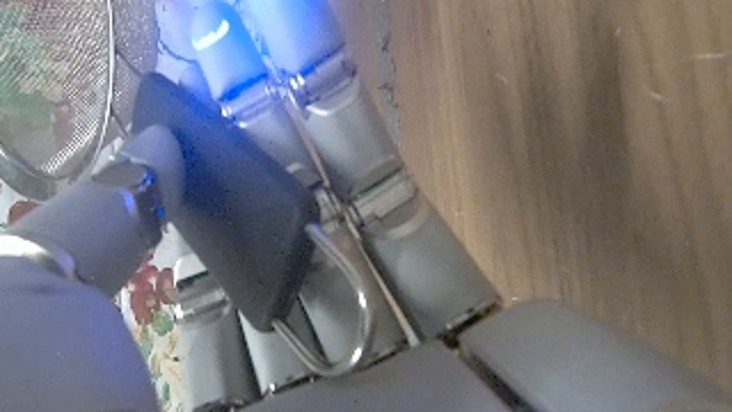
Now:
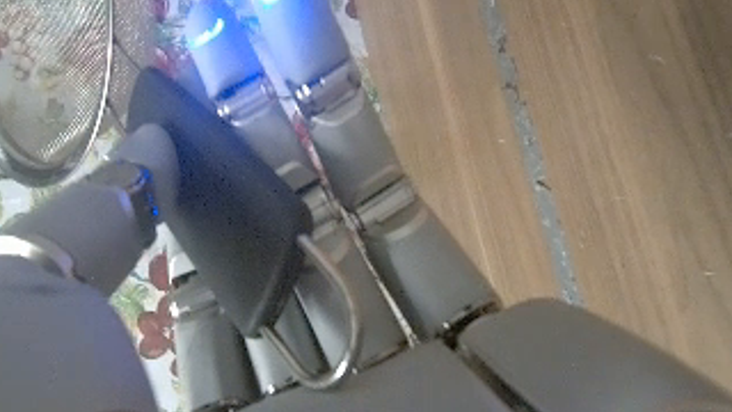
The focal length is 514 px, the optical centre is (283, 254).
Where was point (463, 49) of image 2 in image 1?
[355, 42]
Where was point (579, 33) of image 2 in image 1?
[446, 41]
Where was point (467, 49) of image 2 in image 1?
[359, 43]
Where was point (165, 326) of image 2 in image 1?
hidden
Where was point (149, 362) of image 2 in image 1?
out of view
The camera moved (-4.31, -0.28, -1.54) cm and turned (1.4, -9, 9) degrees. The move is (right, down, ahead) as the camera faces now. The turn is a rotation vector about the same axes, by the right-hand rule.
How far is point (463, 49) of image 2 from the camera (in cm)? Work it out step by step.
Match in image 1: (355, 42)
Lens distortion: small, but non-square pixels can throw off triangulation
Estimated depth ≈ 36.1 cm
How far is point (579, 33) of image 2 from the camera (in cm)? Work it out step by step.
Match in image 1: (446, 41)
Lens distortion: small, but non-square pixels can throw off triangulation
Estimated depth ≈ 24.5 cm
